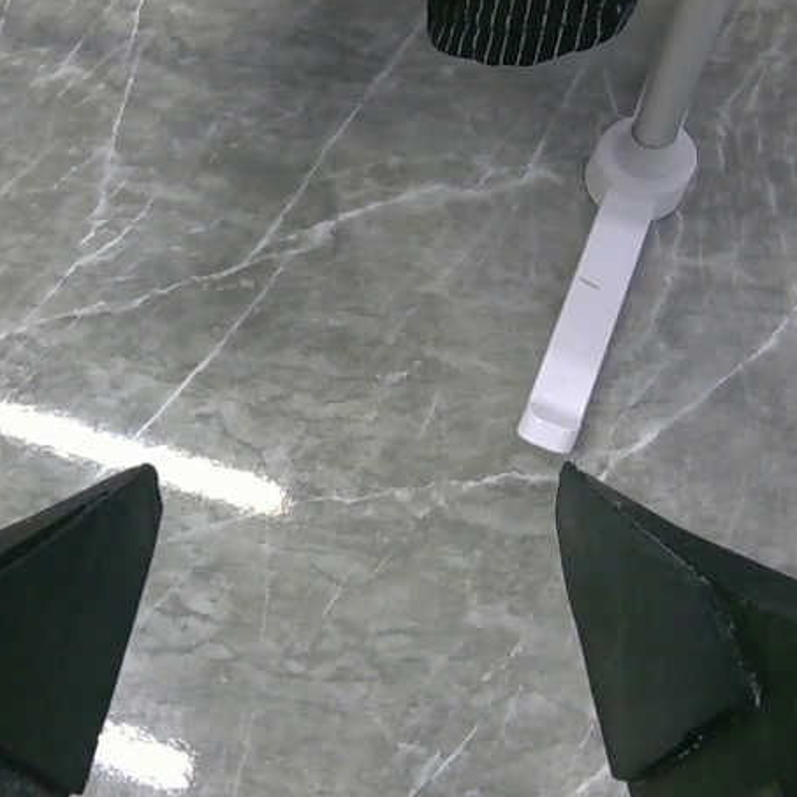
Query: what's the forward distance to the striped garment at (495, 23) from the fingertips along the gripper's pointing direction
In centimeters, please. Answer in JSON.
Result: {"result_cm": 12.9}
Query: Compute the lateral displacement of the striped garment at (495, 23) from the center of the fingertips. In centimeters, please. Answer in JSON. Positive means left.
Result: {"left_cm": -3.8}
